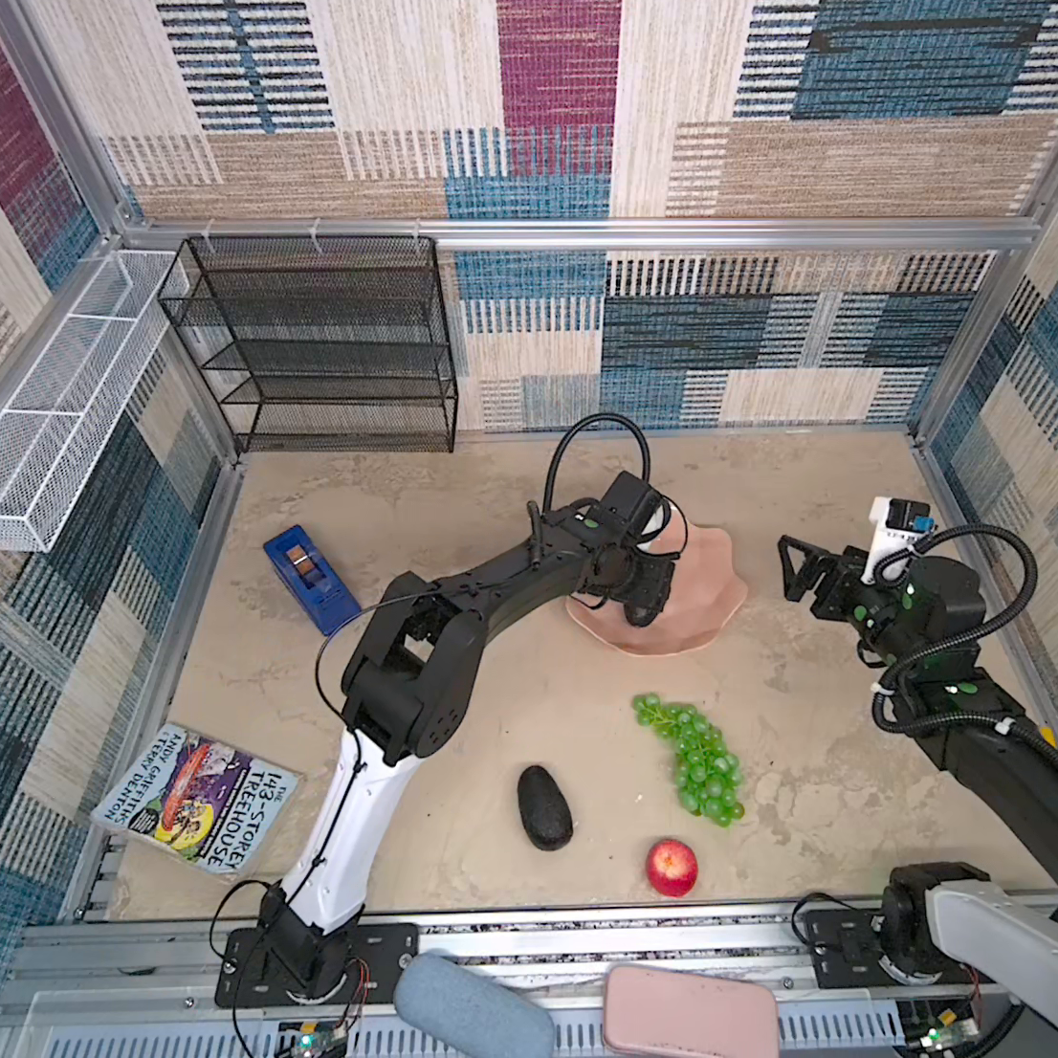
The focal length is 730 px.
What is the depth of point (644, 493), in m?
0.810
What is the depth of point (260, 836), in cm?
80.9
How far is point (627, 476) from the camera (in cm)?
81.0
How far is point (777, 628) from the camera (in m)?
1.003
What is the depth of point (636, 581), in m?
0.882
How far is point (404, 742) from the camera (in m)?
0.575
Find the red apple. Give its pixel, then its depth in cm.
(672, 865), 76.5 cm
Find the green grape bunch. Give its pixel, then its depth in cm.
(710, 779), 83.3 cm
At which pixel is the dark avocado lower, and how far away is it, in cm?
(545, 815), 79.7 cm
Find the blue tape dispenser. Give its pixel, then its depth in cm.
(294, 556), 99.3 cm
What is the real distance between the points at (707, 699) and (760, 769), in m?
0.103
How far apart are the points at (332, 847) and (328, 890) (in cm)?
4.2
